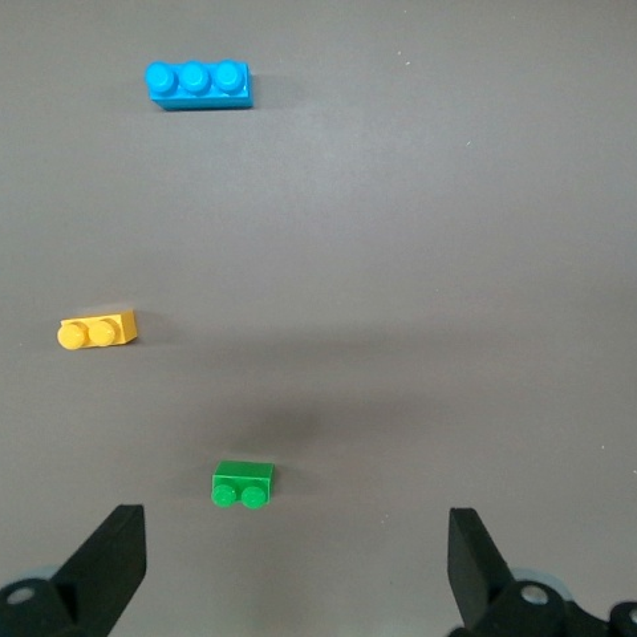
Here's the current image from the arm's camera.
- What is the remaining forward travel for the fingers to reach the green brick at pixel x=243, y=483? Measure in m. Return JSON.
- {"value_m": 0.39}
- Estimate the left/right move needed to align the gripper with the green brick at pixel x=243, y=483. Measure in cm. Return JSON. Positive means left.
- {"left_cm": 9}
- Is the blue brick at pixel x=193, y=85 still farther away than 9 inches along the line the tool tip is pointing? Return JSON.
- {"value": true}
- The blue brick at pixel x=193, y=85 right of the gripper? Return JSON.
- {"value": false}
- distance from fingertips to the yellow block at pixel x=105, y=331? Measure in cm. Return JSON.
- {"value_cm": 42}
